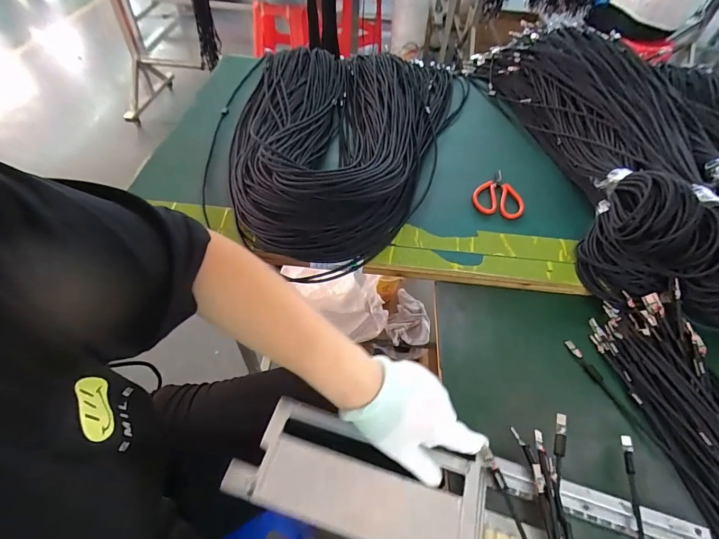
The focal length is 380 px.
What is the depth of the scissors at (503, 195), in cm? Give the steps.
Edges: (484, 182), (513, 220)
True size across the view ≈ 7.6 cm
Size in the image = √((513 - 484)² + (220 - 182)²) = 48 px
Distance from the camera = focal length × true size / size in the image = 380 × 7.6 / 48 = 60.2 cm
